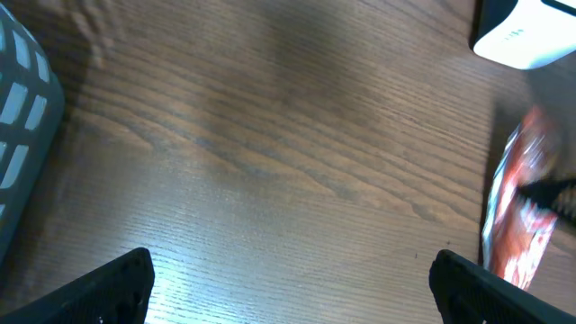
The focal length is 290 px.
Query: Which way, and how far, should the hand shift sideways to be centered on the white barcode scanner near 526,27?
Result: right 22.0 centimeters
Query: by how far is the white barcode scanner near 526,27 above or below the gripper axis in the wrist cam image
Result: up 6.6 centimeters
Query: Would the white barcode scanner near 526,27 remain out ahead of the end effector after it moves 16 centimeters forward?
Result: yes
